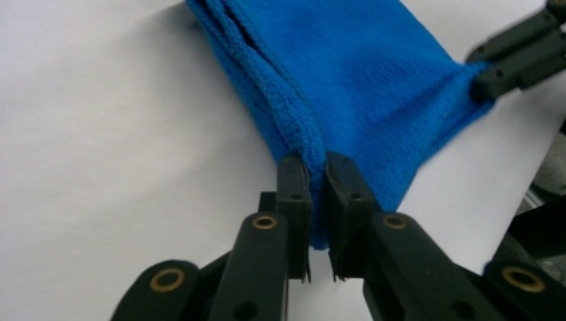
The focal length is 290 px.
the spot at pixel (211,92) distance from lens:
0.142 metres.
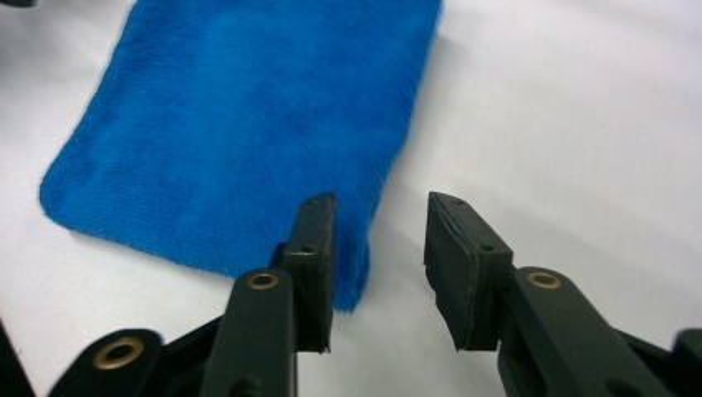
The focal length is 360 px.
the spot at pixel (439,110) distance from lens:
0.159 metres.
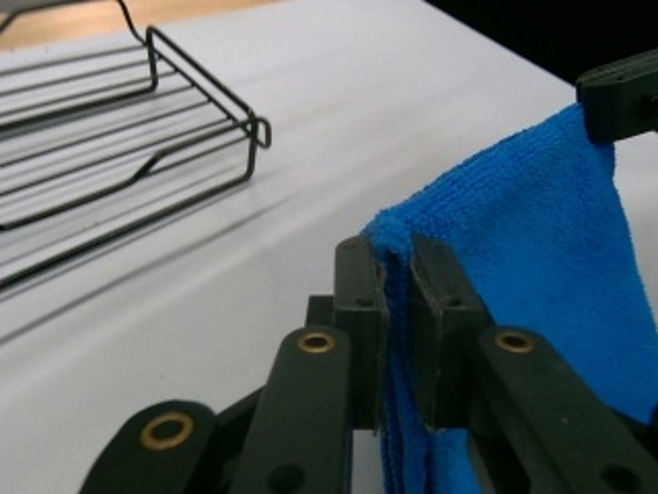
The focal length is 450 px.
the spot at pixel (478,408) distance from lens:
0.062 metres.
